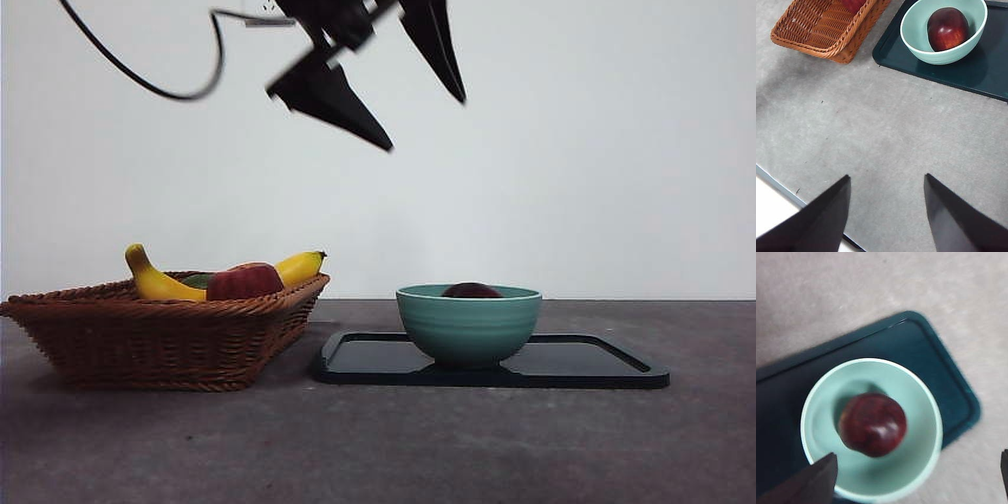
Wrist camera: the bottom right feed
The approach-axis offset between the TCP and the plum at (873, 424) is 12.6 centimeters.
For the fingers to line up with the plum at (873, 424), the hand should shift 4.2 centimeters left.
